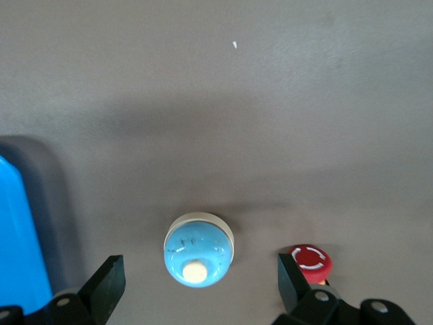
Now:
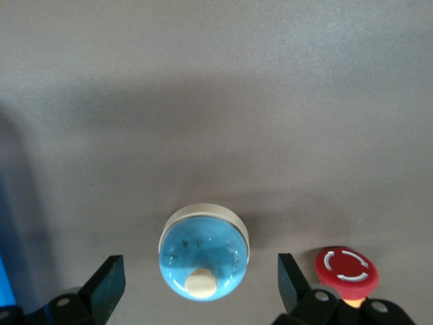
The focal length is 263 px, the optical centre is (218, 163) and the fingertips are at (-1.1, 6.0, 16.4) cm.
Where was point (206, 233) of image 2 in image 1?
[199, 234]
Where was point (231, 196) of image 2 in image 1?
[221, 203]
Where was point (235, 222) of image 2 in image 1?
[222, 225]
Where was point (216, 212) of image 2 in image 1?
[207, 218]
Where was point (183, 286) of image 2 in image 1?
[181, 275]
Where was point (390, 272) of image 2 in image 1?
[342, 262]
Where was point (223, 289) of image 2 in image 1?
[212, 277]
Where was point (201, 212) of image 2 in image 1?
[196, 218]
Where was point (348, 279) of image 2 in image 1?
[308, 268]
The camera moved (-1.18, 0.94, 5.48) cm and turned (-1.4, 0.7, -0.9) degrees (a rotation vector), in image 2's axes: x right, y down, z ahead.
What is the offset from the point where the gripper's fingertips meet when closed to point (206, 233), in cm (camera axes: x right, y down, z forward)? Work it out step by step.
Same point in image 1: (199, 234)
Lens distortion: small, but the point shifts too little to triangulate reliably
Estimated depth ≈ 16.2 cm
Right of the camera = (x - centre x) · depth / focal length = (206 - 218) · 16.2 / 263 = -0.7 cm
Down from the camera = (y - centre y) · depth / focal length = (233 - 163) · 16.2 / 263 = 4.3 cm
From the fingertips = (right, down, depth) - fingertips = (-0.7, 4.3, 16.2) - (-1.1, 6.0, 16.4) = (0.4, -1.7, -0.2) cm
If I closed now, would that point be between the fingertips? maybe
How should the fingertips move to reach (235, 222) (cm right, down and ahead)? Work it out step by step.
Same point in image 1: (222, 225)
Lens distortion: small
Corrected for the turn = (222, 225) rotated by (1.4, -0.7, 0.9) degrees = (218, 218)
Disparity in x = 218 - 235 = -17 px
Pixels from centre = 218 - 218 = 0 px
Depth = (focal length · move right - pixels from centre · move ahead) / disparity = (263 · (-1.18) - 0 · 5.48) / (-17) = (-310.34 - 0) / (-17) = -310.34 / (-17) = 18.3 cm
Right of the camera = (x - centre x) · depth / focal length = (235 - 218) · 18.3 / 263 = 1.2 cm
Down from the camera = (y - centre y) · depth / focal length = (222 - 163) · 18.3 / 263 = 4.1 cm
From the fingertips = (right, down, depth) - fingertips = (1.2, 4.1, 18.3) - (-1.1, 6.0, 16.4) = (2.3, -1.9, 1.9) cm
If I closed now, would that point be between the fingertips? no
